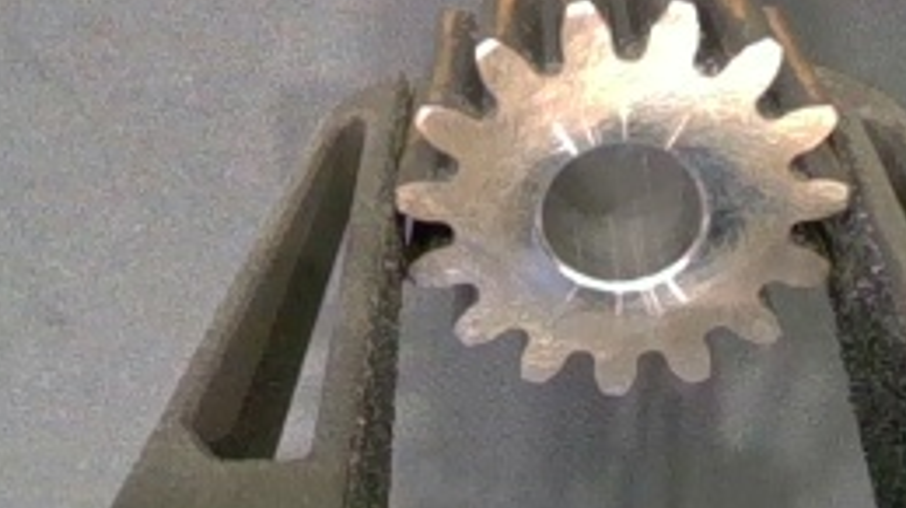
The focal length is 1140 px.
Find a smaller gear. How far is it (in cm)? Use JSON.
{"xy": [620, 204], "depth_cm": 10.7}
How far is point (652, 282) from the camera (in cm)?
10.9
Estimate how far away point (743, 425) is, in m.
0.223
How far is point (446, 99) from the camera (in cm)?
10.0
